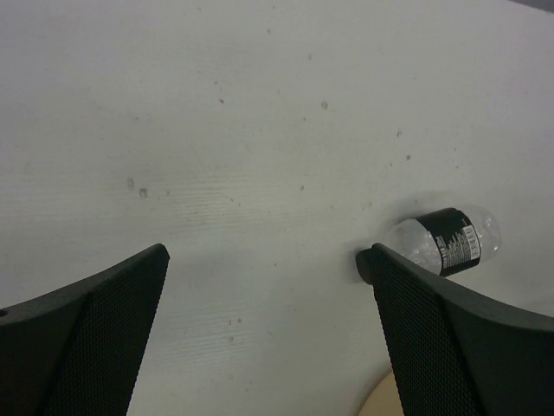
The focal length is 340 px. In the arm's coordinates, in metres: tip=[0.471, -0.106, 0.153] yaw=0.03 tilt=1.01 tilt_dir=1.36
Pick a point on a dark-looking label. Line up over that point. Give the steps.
Dark-looking label: at (448, 225)
Spot straight below the gripper: (210, 259)
Offset right in the picture ≈ 0.201 m
Offset up in the picture ≈ 0.030 m
Picture right, in the arm's axes = (cos(yaw), sin(yaw)) = (cos(0.03), sin(0.03)) = (1.000, 0.030)
Picture up, in the arm's axes = (-sin(yaw), cos(yaw)) = (-0.030, 1.000)
Move = offset right × picture right + offset up × picture up = 0.201 × (1.000, 0.030) + 0.030 × (-0.030, 1.000) = (0.200, 0.036) m
New position = tip + move = (0.471, -0.106) + (0.200, 0.036) = (0.671, -0.070) m
Length of the move = √(0.200² + 0.036²) = 0.203 m
Lined up before the move (within 0.02 m)? 0.203 ≥ 0.02, so no
